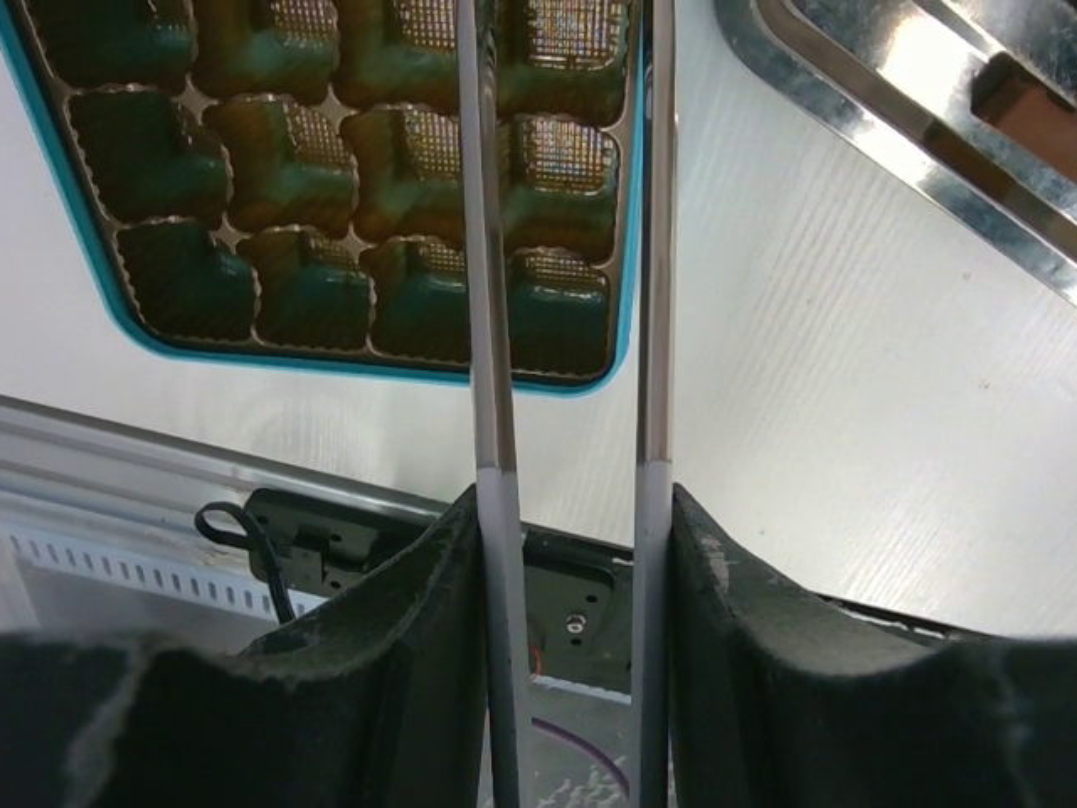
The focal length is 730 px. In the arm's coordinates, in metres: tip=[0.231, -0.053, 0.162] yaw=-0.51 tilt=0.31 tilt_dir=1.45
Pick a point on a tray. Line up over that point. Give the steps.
Tray: at (246, 118)
Spot straight below the gripper: (616, 292)
Offset right in the image ≈ -0.118 m
Offset up in the image ≈ 0.047 m
Image right, in the arm's axes = (cos(yaw), sin(yaw)) = (cos(-0.51), sin(-0.51)) = (0.873, -0.488)
Image up, in the arm's axes = (-sin(yaw), cos(yaw)) = (0.488, 0.873)
Move = offset right × image right + offset up × image up = -0.118 × (0.873, -0.488) + 0.047 × (0.488, 0.873) = (-0.080, 0.099) m
Goal = tip + move = (0.231, -0.053) + (-0.080, 0.099) = (0.151, 0.046) m
Distance to move = √((-0.080)² + 0.099²) = 0.127 m
Lined up before the move (within 0.02 m)? 0.127 ≥ 0.02, so no
